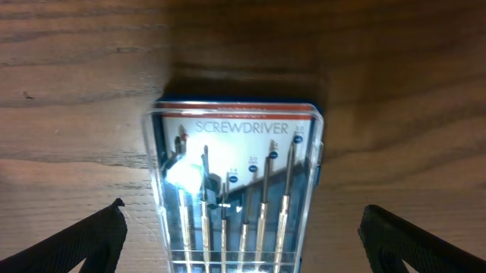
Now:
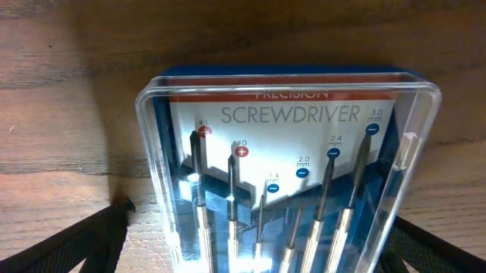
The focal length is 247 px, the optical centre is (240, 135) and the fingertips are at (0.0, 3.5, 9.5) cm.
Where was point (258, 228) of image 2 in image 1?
[222, 207]
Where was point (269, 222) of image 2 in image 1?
[230, 203]
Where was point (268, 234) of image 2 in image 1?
[229, 212]
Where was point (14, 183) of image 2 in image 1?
[52, 169]
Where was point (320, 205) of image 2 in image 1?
[264, 191]
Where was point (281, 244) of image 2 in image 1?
[239, 221]
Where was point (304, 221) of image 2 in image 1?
[254, 202]
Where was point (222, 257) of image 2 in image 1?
[198, 232]
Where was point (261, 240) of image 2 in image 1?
[225, 217]
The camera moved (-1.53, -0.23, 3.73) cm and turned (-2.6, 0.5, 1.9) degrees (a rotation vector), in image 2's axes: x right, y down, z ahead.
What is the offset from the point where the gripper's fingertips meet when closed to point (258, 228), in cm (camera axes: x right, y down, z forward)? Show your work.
Match in image 1: (222, 207)
Lens distortion: small
Without the rotation = (222, 207) rotated by (2.6, -0.5, -1.9) degrees = (222, 196)
Disparity in x = 222 - 258 = -36 px
Pixels from centre = 222 - 240 = -18 px
Depth = (focal length * move right - pixels from centre * move ahead) / disparity = (247 * (-1.53) - (-18) * 3.73) / (-36) = (-377.91 - (-67.14)) / (-36) = -310.77 / (-36) = 8.6 cm
Right of the camera = (x - centre x) * depth / focal length = (258 - 240) * 8.6 / 247 = 0.6 cm
Down from the camera = (y - centre y) * depth / focal length = (228 - 135) * 8.6 / 247 = 3.2 cm
From the fingertips = (right, down, depth) - fingertips = (0.6, 3.2, 8.6) - (0.0, 3.5, 9.5) = (0.6, -0.3, -0.9) cm
Between the fingers? yes
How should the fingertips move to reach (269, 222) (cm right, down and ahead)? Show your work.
Match in image 1: (230, 203)
Lens distortion: small
Without the rotation = (230, 203) rotated by (2.6, -0.5, -1.9) degrees = (230, 191)
Disparity in x = 230 - 269 = -39 px
Pixels from centre = 230 - 240 = -10 px
Depth = (focal length * move right - pixels from centre * move ahead) / disparity = (247 * (-1.53) - (-10) * 3.73) / (-39) = (-377.91 - (-37.3)) / (-39) = -340.61 / (-39) = 8.7 cm
Right of the camera = (x - centre x) * depth / focal length = (269 - 240) * 8.7 / 247 = 1.0 cm
Down from the camera = (y - centre y) * depth / focal length = (222 - 135) * 8.7 / 247 = 3.1 cm
From the fingertips = (right, down, depth) - fingertips = (1.0, 3.1, 8.7) - (0.0, 3.5, 9.5) = (1.0, -0.4, -0.8) cm
Between the fingers? yes
